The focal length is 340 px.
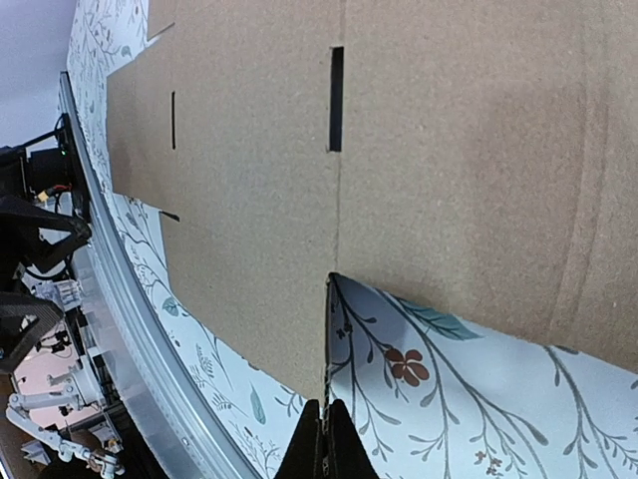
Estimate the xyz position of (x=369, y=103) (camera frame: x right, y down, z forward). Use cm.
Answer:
(1.3, -3.5, 8.4)

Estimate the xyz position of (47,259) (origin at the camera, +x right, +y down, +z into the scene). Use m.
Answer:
(-0.203, 0.016, 0.196)

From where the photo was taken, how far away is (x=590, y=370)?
2.50 inches

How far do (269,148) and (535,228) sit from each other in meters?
0.085

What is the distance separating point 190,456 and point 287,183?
1.227 ft

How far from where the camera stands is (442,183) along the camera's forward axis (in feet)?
0.249

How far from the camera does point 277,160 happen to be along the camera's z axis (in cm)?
11.1

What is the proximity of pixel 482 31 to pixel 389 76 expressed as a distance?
2.6 centimetres

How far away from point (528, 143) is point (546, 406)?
0.071 m

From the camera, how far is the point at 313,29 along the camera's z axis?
8.9cm

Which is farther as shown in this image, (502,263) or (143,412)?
(143,412)

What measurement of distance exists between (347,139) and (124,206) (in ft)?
0.778

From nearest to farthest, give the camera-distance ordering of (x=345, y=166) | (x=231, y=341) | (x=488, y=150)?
(x=488, y=150) < (x=345, y=166) < (x=231, y=341)

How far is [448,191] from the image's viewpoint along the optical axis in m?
0.076

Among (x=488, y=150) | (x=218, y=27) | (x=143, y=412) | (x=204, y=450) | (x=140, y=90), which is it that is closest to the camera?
(x=488, y=150)

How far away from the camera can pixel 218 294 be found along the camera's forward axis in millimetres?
163

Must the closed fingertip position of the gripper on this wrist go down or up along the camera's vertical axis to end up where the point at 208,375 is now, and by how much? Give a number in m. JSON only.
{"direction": "down", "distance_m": 0.041}

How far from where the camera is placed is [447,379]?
9.4 cm

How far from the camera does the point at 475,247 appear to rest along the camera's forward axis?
0.074m

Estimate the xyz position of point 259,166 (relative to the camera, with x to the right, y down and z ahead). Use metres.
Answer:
(-0.022, -0.026, 0.118)

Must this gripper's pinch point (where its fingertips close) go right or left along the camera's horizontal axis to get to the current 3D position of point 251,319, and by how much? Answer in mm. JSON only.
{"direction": "left", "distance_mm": 32}

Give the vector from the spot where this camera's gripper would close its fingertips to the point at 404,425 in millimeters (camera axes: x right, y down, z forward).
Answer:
(29, 16, 16)

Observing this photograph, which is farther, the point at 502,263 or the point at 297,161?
the point at 297,161

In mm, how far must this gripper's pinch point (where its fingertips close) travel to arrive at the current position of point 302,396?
56

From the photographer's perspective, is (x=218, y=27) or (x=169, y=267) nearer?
(x=218, y=27)

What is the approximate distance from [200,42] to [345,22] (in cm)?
8.2

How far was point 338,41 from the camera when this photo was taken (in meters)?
0.085
